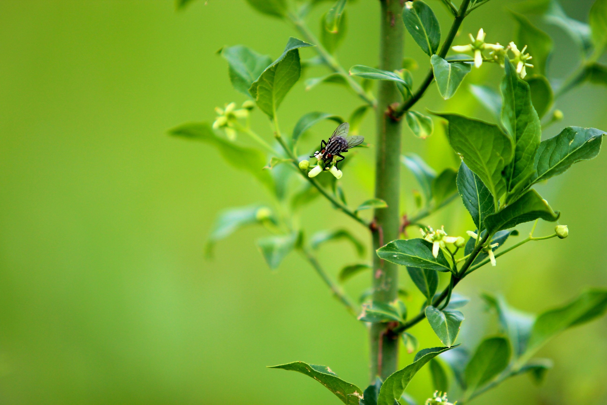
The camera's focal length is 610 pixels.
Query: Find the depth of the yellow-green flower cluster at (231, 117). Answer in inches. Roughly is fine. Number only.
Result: 6
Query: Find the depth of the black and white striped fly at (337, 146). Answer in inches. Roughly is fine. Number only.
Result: 6
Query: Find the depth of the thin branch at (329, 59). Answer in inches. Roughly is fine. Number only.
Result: 7
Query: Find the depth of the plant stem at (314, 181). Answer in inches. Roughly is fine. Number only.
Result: 6
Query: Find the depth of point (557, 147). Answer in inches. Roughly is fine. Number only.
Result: 5
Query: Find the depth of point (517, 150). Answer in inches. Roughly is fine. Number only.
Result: 5
